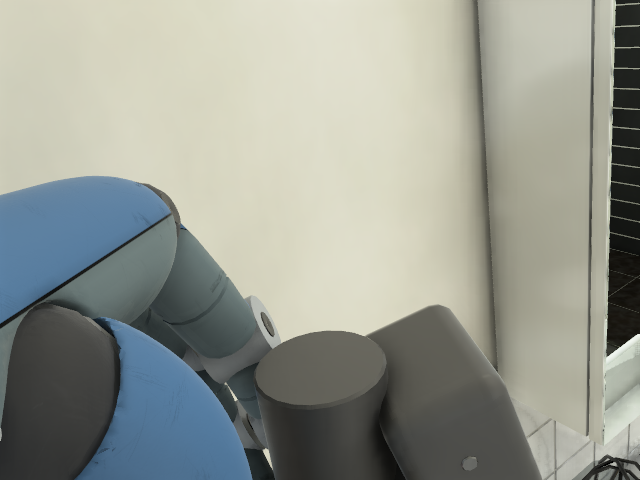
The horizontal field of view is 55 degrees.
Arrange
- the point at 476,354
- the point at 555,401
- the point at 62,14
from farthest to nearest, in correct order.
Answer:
1. the point at 555,401
2. the point at 62,14
3. the point at 476,354

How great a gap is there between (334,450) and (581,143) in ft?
1.507

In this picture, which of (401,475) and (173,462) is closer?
(173,462)

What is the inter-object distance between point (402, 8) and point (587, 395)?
44.9 cm

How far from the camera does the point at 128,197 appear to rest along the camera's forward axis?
0.553 feet

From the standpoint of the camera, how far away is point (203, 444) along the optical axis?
122 mm

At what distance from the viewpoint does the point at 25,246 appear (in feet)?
0.386

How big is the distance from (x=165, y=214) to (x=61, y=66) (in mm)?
277

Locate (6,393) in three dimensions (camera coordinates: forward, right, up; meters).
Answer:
(0.100, -0.051, -0.025)

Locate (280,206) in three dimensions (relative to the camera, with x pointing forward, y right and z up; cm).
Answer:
(53.2, -3.4, 2.9)

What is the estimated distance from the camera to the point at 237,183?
0.502m

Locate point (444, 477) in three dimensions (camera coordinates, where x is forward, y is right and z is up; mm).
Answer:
(204, 41, -79)

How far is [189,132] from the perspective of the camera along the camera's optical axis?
468mm

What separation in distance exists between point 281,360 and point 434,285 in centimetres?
46.7

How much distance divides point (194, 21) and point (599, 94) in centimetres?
34.8

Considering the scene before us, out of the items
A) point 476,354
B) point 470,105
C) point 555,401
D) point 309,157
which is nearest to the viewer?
point 476,354

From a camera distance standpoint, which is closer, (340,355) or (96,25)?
(340,355)

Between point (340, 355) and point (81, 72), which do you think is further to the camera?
point (81, 72)

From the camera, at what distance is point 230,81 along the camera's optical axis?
47.8 cm

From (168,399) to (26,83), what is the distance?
1.139ft

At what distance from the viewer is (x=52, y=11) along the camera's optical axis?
1.298 ft

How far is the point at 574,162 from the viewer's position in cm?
57.8

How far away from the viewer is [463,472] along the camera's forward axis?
0.205 metres
